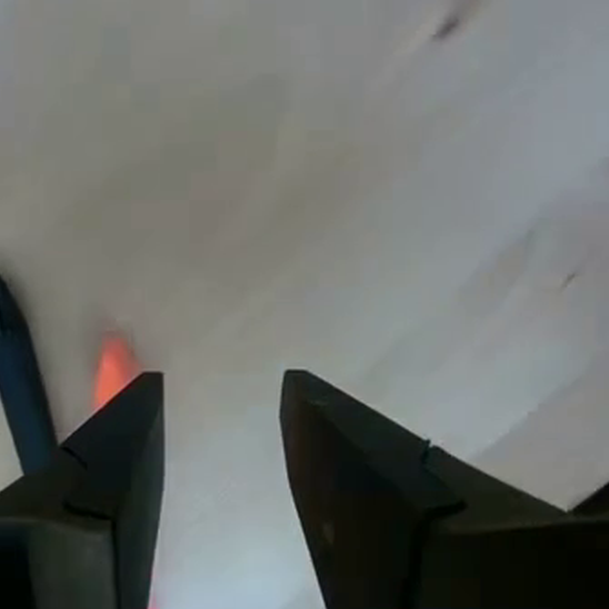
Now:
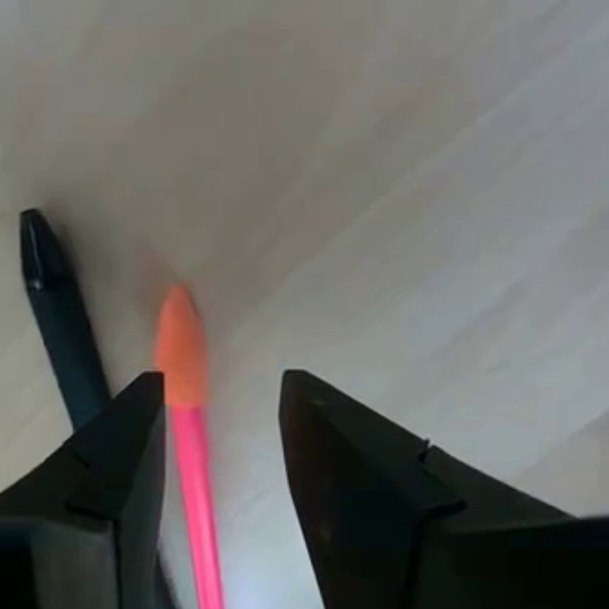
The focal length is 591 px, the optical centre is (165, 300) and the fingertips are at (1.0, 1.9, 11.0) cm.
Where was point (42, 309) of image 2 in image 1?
out of view
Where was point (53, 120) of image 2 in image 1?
[12, 196]
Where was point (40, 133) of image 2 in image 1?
[1, 206]
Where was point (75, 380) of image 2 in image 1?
[23, 417]
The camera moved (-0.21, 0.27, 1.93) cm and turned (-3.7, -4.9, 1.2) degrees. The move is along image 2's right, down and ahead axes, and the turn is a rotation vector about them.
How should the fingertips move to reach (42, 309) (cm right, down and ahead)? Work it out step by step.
Match in image 1: out of view, so can't triangulate
Depth by eye ≈ 11.4 cm
Right of the camera = (x - centre x) × depth / focal length = (42 - 165) × 11.4 / 591 = -2.4 cm
Down from the camera = (y - centre y) × depth / focal length = (309 - 300) × 11.4 / 591 = 0.2 cm
From the fingertips = (right, down, depth) - fingertips = (-2.4, 0.2, 11.4) - (1.0, 1.9, 11.0) = (-3.4, -1.7, 0.4) cm
Would the fingertips close on that exact spot? maybe
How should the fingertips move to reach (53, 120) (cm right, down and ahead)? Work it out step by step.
Match in image 1: (12, 196)
Lens distortion: small
Corrected for the turn = (12, 196) rotated by (3.7, 4.9, -1.2) degrees = (61, 161)
Disparity in y = 161 - 120 = 41 px
Pixels from centre = 161 - 300 = -139 px
Depth = (focal length × move down - pixels from centre × move ahead) / disparity = (591 × 0.27 - (-139) × 1.93) / 41 = (159.57 - (-268.27)) / 41 = 427.84 / 41 = 10.4 cm
Right of the camera = (x - centre x) × depth / focal length = (53 - 165) × 10.4 / 591 = -2.0 cm
Down from the camera = (y - centre y) × depth / focal length = (120 - 300) × 10.4 / 591 = -3.2 cm
From the fingertips = (right, down, depth) - fingertips = (-2.0, -3.2, 10.4) - (1.0, 1.9, 11.0) = (-3.0, -5.1, -0.6) cm
Would the fingertips close on that exact spot? no
